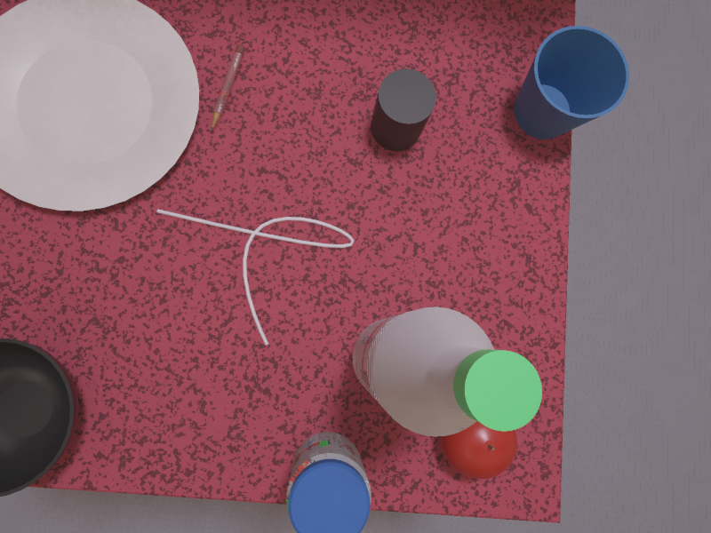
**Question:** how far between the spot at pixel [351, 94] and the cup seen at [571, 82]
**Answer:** 22.0 centimetres

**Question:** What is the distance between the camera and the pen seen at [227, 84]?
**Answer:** 51.1 centimetres

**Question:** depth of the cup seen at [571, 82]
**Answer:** 52.2 centimetres

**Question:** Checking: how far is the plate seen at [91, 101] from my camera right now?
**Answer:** 50.4 centimetres

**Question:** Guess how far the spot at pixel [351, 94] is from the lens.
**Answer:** 52.8 centimetres

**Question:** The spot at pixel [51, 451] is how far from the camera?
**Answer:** 44.7 centimetres

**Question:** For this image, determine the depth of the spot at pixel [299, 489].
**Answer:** 36.6 centimetres

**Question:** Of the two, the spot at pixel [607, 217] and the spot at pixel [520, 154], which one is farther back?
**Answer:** the spot at pixel [607, 217]

